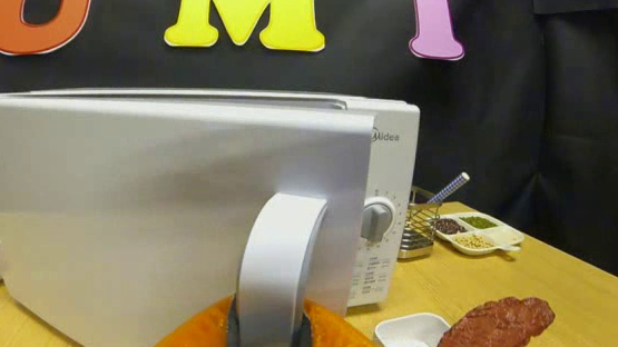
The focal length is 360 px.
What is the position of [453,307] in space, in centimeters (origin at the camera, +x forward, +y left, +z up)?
(35.4, -16.6, -17.3)

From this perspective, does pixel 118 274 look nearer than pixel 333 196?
No

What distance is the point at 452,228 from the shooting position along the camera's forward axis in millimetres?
553

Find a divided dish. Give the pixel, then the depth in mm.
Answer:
[478,235], 529 mm

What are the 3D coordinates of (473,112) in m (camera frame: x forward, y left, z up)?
(0.803, -0.411, 0.162)

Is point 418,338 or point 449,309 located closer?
point 418,338

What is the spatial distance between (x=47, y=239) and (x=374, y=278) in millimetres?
284

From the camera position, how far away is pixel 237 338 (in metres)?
0.102

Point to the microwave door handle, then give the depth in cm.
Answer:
(278,280), 10.7 cm

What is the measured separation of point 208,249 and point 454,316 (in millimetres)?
319

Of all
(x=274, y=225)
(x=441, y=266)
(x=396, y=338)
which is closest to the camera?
(x=274, y=225)

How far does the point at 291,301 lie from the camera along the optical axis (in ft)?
0.350

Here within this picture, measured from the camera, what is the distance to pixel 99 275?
0.159 meters

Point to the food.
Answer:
(486, 330)

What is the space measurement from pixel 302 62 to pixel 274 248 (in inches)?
26.59

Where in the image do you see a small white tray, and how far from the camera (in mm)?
(427, 336), 279 mm

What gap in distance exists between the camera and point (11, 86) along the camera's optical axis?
513mm

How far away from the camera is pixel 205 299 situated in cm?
14.1

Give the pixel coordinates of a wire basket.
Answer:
(420,226)

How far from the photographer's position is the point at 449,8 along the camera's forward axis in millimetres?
748

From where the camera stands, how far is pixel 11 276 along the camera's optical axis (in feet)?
0.679

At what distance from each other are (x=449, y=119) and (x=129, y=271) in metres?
0.790
